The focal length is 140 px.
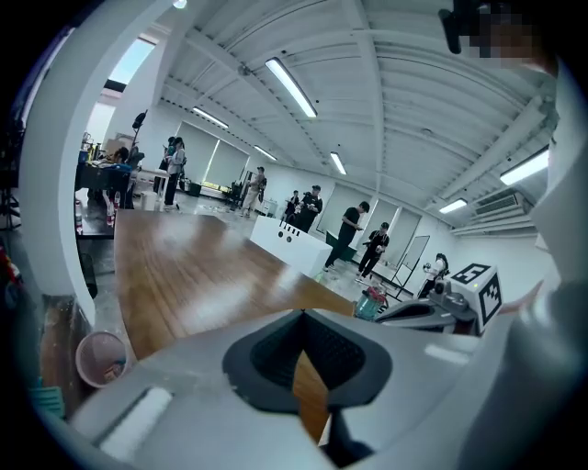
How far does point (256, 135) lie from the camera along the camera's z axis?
12.054ft

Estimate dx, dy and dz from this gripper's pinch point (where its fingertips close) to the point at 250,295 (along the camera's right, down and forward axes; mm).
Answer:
(-141, 106, 252)

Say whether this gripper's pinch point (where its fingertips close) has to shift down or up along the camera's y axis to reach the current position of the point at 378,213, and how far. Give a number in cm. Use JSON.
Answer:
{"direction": "up", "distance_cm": 86.5}

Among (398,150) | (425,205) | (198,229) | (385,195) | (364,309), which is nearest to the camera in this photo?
(198,229)

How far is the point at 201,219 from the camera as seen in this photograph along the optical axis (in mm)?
708

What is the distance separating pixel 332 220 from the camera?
4.713 meters

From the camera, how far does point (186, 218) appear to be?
633 mm

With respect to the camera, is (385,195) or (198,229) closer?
(198,229)

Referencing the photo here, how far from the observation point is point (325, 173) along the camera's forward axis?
4.377 m

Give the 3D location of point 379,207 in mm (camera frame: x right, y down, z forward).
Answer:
(2685, -1024, 4124)

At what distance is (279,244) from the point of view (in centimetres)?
238.4

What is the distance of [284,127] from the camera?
2987 mm

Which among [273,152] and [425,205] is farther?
[273,152]

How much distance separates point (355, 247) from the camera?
451.7 centimetres

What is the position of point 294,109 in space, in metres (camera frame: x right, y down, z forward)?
(-0.070, -2.573, 2.191)

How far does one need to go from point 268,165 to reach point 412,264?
586.8 centimetres

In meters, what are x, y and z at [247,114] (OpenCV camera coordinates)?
(-1.296, -3.202, 2.763)

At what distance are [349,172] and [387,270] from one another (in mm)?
3389

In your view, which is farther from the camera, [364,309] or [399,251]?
[399,251]

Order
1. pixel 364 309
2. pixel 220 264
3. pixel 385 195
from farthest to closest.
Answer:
1. pixel 385 195
2. pixel 364 309
3. pixel 220 264

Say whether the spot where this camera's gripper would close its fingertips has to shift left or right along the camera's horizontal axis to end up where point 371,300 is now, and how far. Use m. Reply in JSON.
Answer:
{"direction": "right", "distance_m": 0.911}

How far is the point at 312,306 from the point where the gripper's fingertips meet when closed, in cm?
36.1

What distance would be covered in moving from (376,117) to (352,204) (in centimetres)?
309.8

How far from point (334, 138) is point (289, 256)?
2838 mm

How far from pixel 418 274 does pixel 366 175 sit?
3409mm

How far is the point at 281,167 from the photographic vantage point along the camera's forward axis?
5083 millimetres

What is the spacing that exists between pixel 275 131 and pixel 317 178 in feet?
6.708
